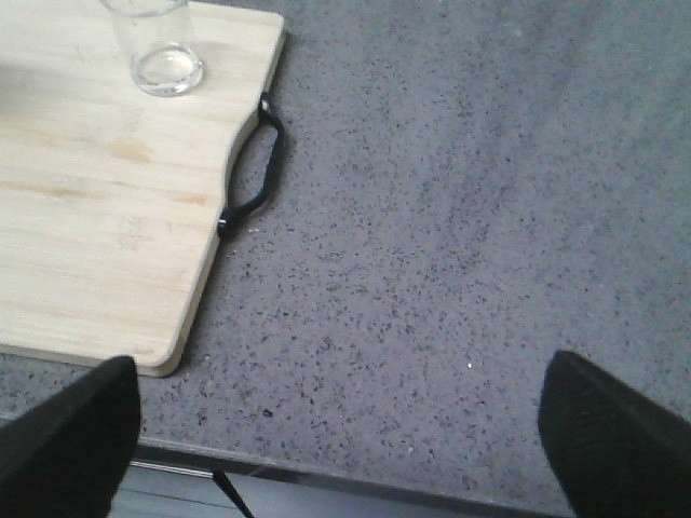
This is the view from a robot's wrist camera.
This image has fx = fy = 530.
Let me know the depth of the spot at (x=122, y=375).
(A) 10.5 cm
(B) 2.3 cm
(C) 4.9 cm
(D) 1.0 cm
A
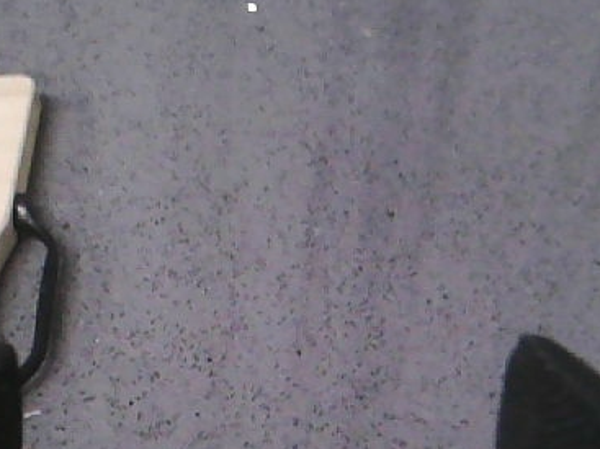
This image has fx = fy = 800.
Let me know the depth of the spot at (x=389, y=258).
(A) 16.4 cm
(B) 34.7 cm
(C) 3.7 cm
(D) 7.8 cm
B
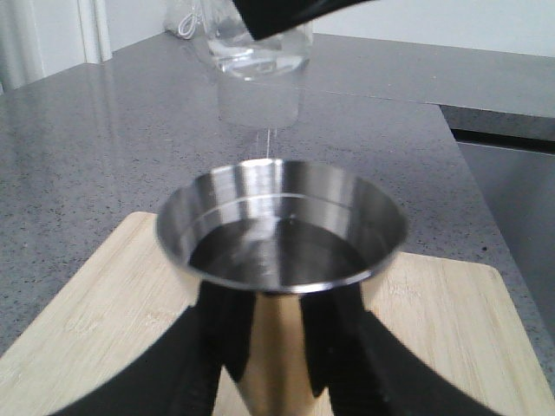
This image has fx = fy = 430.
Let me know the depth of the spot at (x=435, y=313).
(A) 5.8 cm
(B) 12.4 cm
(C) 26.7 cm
C
